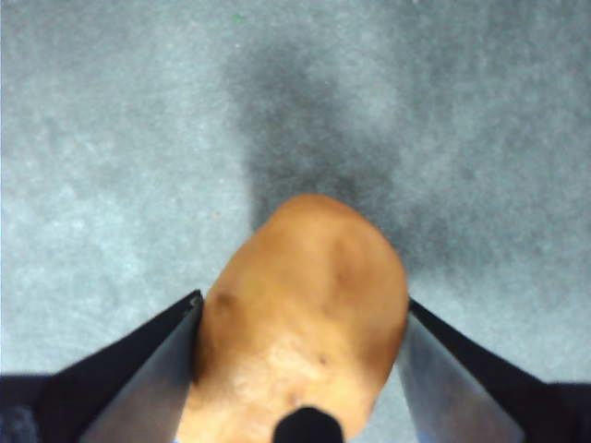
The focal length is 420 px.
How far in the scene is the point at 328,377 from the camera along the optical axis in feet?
0.290

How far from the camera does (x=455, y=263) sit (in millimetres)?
139

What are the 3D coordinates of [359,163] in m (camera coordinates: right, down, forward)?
(0.019, -0.019, 0.139)

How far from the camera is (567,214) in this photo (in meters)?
0.124

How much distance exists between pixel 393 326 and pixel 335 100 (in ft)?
0.242

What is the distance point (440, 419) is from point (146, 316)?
14.0 centimetres

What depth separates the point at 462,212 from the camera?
5.26 inches

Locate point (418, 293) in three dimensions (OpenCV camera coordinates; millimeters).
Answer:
(41, 26, 147)

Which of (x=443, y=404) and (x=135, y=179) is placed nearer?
(x=443, y=404)

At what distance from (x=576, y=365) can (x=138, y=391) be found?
135 millimetres

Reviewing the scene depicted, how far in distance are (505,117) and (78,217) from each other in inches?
6.83

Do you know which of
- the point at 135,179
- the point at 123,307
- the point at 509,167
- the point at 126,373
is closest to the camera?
the point at 126,373

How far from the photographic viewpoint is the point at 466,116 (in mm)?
125

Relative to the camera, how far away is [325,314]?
0.296 ft

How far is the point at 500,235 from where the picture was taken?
13.2cm

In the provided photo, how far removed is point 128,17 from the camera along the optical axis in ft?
0.488

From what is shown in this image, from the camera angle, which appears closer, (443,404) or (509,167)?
(443,404)
